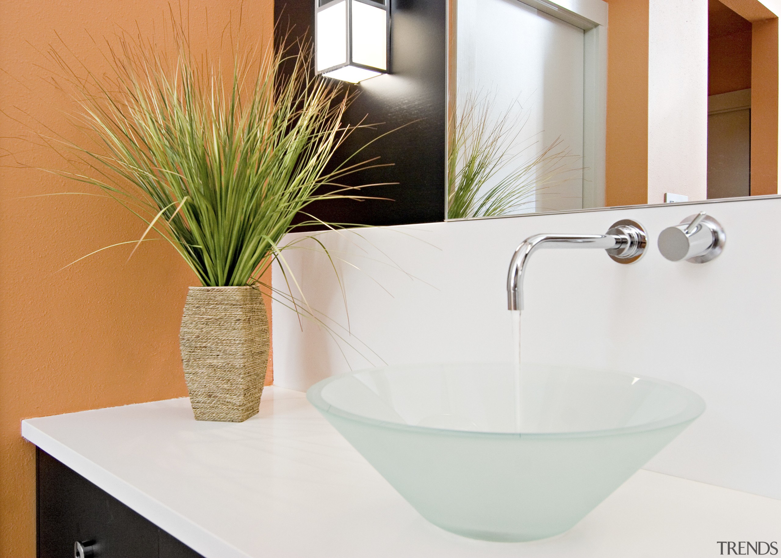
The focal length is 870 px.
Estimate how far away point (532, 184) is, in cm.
122.4
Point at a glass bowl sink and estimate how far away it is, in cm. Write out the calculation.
Position in the image: (504, 439)
Edge pixels: (310, 402), (678, 433)
Span in pixels = sqrt((678 - 310)^2 + (433 - 402)^2) = 369 px
True span: about 35.9 cm
Distance = focal length * true span / span in pixels = 870 * 35.9 / 369 = 84.6 cm
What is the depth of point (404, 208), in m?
1.46
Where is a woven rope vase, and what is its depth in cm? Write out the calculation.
Position in the image: (224, 351)
Edge pixels: (224, 287), (224, 421)
Span in pixels = 421 - 287 = 134 px
True span: about 20.4 cm
Distance = focal length * true span / span in pixels = 870 * 20.4 / 134 = 132.4 cm
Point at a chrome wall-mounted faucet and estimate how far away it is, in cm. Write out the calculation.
Position in the image: (611, 242)
Edge pixels: (507, 273), (644, 230)
Span in pixels = sqrt((644 - 507)^2 + (273 - 230)^2) = 144 px
True span: about 17.1 cm
Distance = focal length * true span / span in pixels = 870 * 17.1 / 144 = 103.3 cm
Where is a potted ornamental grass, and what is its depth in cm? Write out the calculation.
Position in the image: (212, 182)
Edge pixels: (181, 29), (256, 410)
Span in pixels = sqrt((256 - 181)^2 + (410 - 29)^2) = 388 px
True span: about 60.1 cm
Distance = focal length * true span / span in pixels = 870 * 60.1 / 388 = 134.8 cm
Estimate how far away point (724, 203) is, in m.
1.02
